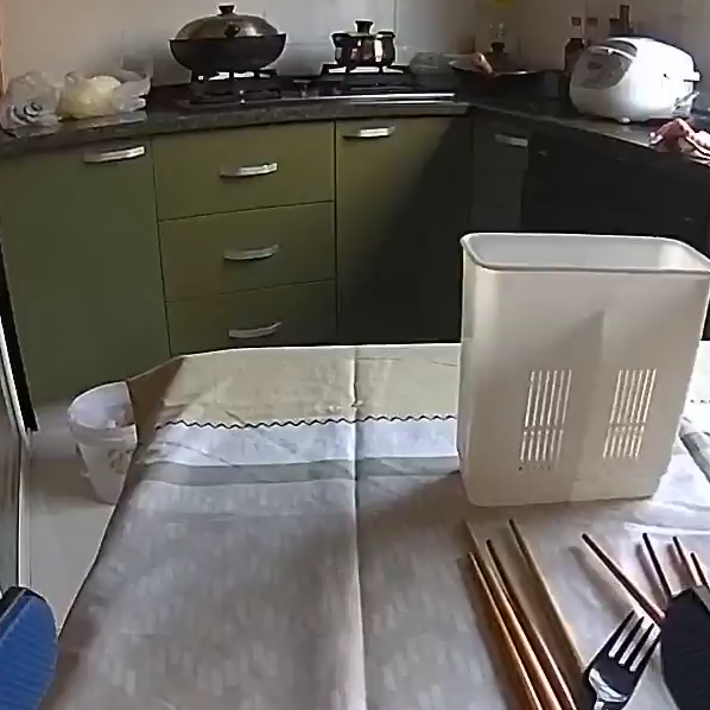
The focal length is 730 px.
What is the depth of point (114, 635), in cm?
34.4
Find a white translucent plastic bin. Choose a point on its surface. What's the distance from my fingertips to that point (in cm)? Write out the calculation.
Where the fingertips would meet: at (355, 584), depth ≈ 13.1 cm
White translucent plastic bin: at (576, 330), depth ≈ 38.2 cm
Ahead = object depth − fingertip depth = 38.2 − 13.1 = 25.1 cm
Right of the fingertips ≈ 11.9 cm
Down from the fingertips ≈ -6.9 cm
Distance = √(ahead² + right² + down²) = √(25.1² + 11.9² + (-6.9)²) = 28.6 cm
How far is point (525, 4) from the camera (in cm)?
220.3
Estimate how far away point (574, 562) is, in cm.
39.6
